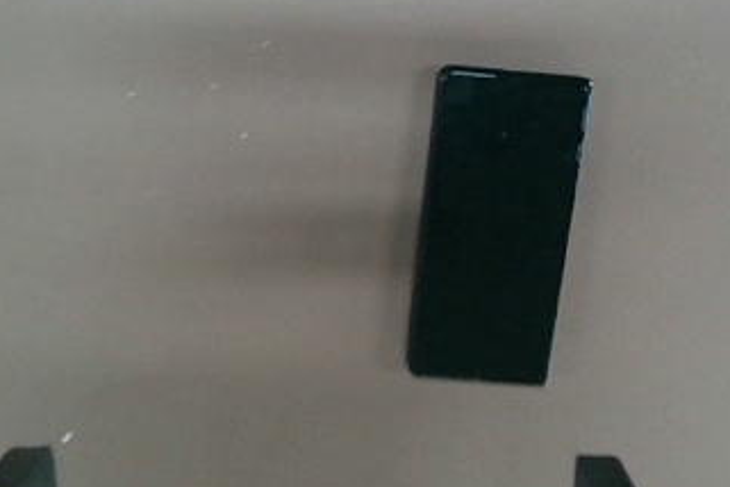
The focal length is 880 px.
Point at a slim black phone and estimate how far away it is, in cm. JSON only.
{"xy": [508, 128], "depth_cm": 41.0}
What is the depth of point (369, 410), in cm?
45.4
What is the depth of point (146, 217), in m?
0.418
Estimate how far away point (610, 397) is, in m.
0.461
